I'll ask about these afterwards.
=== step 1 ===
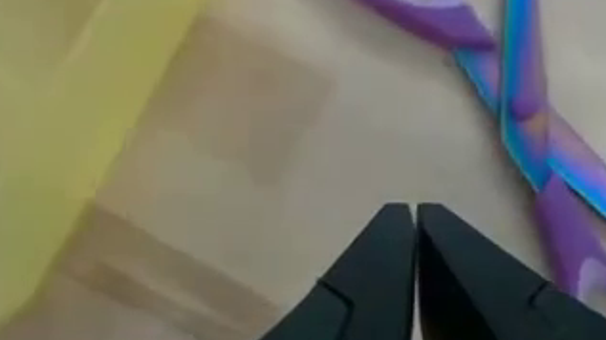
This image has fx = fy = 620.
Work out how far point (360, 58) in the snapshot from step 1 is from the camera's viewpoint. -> about 21.4 centimetres
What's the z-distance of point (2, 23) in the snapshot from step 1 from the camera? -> about 22.7 centimetres
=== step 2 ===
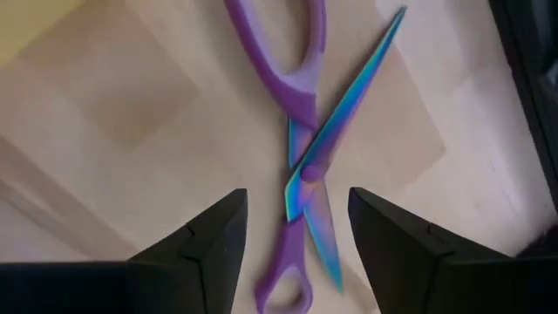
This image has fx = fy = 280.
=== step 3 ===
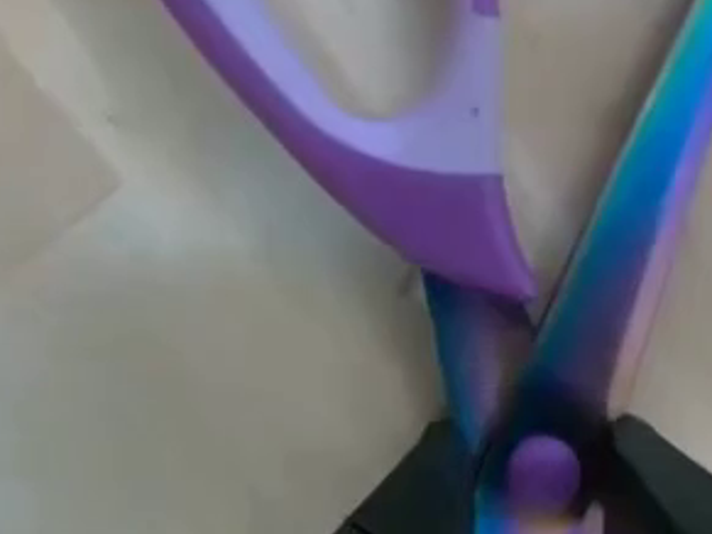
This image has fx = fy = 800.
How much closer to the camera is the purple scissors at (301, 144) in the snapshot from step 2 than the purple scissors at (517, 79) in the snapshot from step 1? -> 6.2 centimetres
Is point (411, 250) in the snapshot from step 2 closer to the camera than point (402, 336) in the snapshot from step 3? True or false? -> true
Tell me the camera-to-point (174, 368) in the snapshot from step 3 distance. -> about 10.8 centimetres
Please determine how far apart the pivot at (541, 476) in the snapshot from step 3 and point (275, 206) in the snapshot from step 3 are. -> about 4.8 centimetres
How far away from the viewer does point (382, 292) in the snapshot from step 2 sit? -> about 8.2 centimetres
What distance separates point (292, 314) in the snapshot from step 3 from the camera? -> about 10.6 centimetres
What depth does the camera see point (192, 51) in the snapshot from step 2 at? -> about 12.2 centimetres
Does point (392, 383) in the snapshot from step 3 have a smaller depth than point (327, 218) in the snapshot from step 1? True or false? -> true
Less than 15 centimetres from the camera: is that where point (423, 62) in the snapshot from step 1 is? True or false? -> false
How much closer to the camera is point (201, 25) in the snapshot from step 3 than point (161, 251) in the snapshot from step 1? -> 11.6 centimetres
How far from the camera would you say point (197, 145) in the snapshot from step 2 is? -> about 13.4 centimetres
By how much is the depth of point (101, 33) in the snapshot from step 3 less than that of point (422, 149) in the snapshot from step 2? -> 6.0 centimetres
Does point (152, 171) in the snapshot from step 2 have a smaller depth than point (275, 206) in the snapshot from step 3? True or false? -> false
